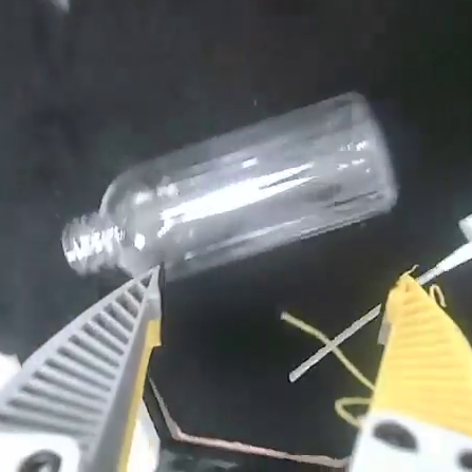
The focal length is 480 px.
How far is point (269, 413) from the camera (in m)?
0.250
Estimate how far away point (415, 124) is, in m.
0.183
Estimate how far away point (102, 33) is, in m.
0.167
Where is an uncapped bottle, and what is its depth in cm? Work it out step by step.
Location: (245, 187)
Edge pixels: (65, 253), (386, 146)
Apparent size = sqrt((386 - 65)^2 + (253 - 146)^2) = 338 px
Real size ≈ 13.8 cm
Distance from the camera = focal length * real size / apparent size = 480 * 13.8 / 338 = 19.6 cm
